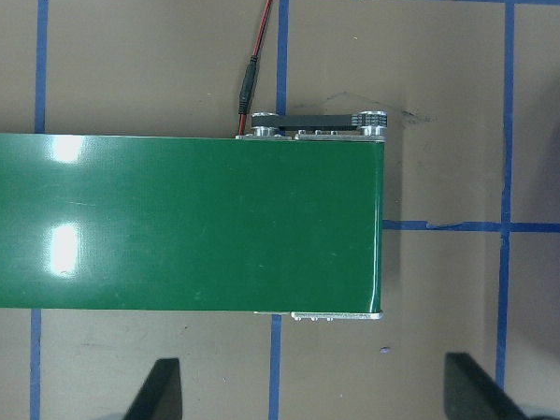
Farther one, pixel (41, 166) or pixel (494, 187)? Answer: pixel (494, 187)
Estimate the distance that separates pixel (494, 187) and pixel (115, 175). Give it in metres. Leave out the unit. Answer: 0.376
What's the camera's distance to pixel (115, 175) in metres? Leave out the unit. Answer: 0.372
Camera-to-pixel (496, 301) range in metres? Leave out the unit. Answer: 0.457
